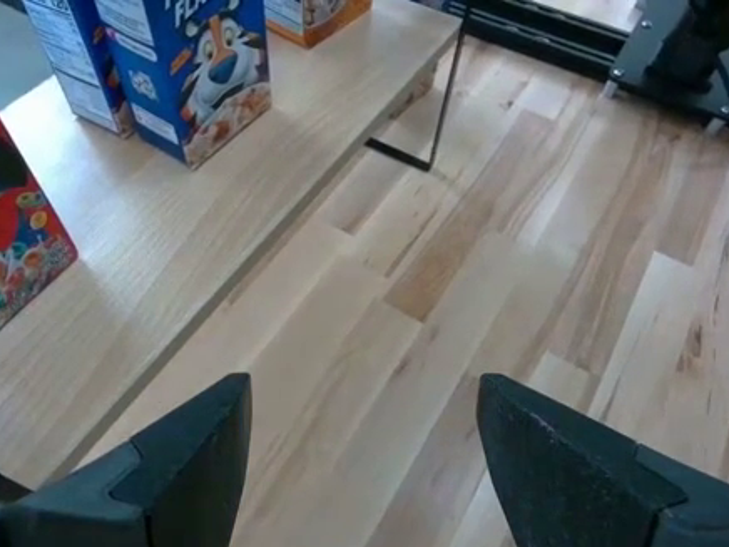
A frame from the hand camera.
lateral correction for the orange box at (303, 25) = left
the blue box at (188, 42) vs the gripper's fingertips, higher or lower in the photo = higher
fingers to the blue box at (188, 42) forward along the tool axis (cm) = 18.3
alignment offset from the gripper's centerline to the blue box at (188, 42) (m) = 0.074 to the left, 0.085 up
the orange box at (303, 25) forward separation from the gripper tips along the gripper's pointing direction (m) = 0.298
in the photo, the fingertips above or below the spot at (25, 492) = above
